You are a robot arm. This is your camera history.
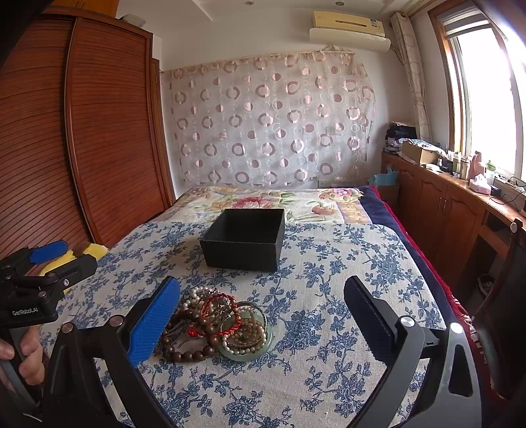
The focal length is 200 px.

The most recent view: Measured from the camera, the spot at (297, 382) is 0.16m away.
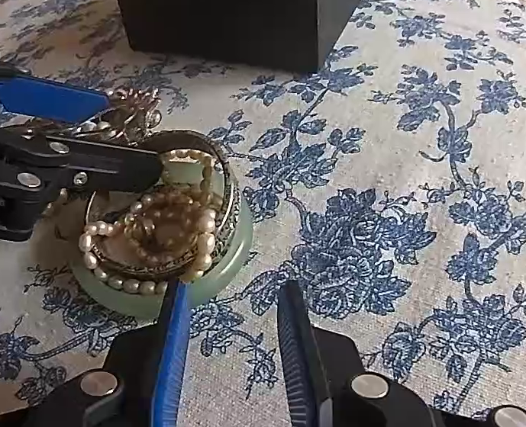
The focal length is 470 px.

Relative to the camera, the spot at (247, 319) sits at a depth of 0.15m.
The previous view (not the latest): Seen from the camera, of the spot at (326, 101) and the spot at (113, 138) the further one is the spot at (326, 101).
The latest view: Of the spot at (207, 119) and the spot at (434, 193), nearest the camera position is the spot at (434, 193).
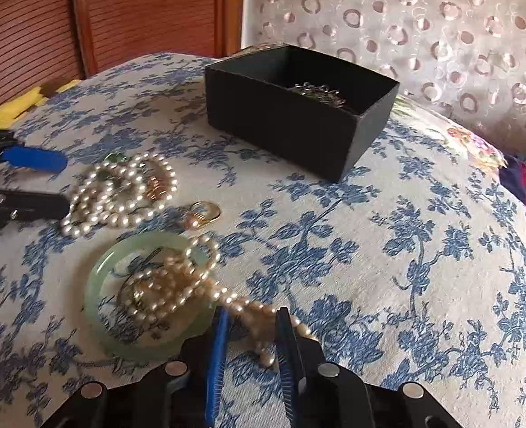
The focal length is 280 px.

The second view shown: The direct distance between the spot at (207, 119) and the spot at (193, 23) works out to 0.07m.
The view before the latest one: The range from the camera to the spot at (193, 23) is 0.25m.
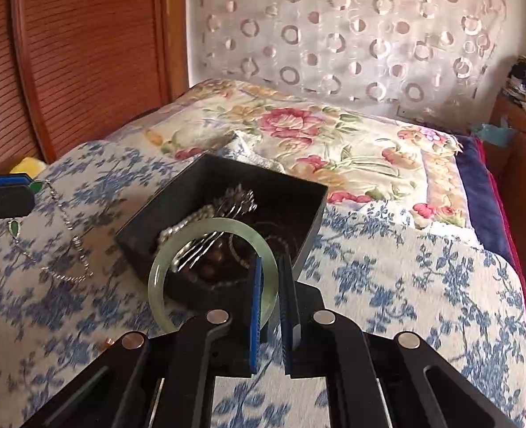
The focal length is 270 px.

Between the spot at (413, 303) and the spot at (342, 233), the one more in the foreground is the spot at (413, 303).
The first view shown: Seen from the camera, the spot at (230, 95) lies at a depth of 1.84m.
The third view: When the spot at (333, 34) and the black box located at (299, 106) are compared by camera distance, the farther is the spot at (333, 34).
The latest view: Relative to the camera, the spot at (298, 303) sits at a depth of 0.09m.
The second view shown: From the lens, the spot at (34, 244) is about 0.18m away.
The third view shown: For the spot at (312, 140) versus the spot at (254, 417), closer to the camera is the spot at (254, 417).
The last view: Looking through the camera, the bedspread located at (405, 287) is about 0.22m away.
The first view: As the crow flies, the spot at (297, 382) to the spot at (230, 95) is 2.30m.
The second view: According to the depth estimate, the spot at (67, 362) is 0.14m from the camera.
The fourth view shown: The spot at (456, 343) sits 0.17m from the camera.
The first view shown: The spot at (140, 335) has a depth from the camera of 0.06m.
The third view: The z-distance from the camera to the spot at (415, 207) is 0.19m.
